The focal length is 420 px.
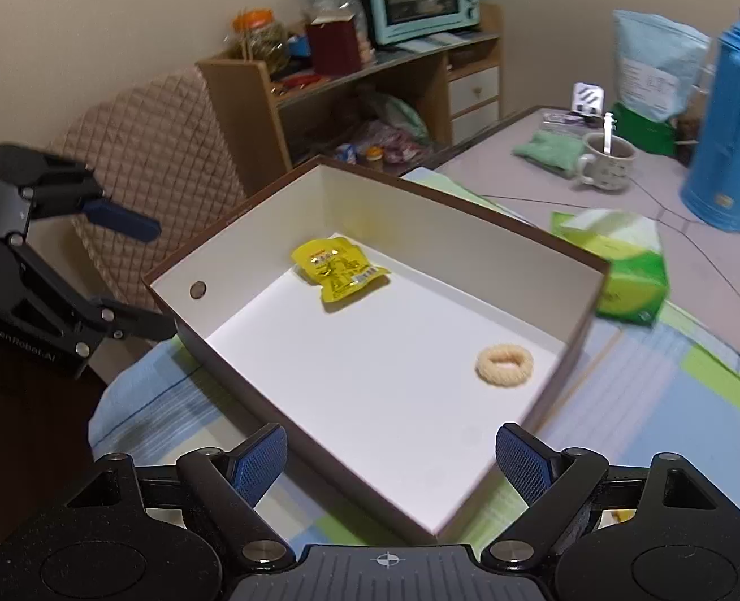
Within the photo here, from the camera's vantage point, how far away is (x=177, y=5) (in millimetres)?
847

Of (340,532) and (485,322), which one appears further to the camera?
(485,322)

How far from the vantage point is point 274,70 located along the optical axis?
1012 millimetres

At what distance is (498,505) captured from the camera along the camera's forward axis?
11.03 inches

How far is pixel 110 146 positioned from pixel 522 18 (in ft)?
4.131

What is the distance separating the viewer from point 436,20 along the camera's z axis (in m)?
1.110

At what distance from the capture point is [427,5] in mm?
1080

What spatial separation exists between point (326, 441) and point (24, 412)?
1.872 m

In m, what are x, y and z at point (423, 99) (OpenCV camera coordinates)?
(0.166, -0.648, 1.244)

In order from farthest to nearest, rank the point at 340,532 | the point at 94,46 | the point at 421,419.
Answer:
the point at 94,46 → the point at 421,419 → the point at 340,532

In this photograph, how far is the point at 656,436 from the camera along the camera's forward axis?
11.48 inches

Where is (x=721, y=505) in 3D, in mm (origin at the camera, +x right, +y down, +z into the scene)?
(69, 39, 54)

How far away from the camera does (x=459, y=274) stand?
1.412 feet

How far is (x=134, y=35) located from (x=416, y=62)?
32.52 inches

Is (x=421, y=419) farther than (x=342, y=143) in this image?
No

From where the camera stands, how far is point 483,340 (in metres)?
0.399

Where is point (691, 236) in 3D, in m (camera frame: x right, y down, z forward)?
(0.451, -0.098, 0.468)

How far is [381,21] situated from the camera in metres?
0.994

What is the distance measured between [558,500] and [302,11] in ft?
4.437

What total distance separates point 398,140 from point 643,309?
1.017 metres

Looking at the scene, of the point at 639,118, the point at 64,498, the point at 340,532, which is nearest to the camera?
the point at 64,498

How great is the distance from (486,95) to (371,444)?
1.349 meters

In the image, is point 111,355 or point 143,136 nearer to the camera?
point 143,136
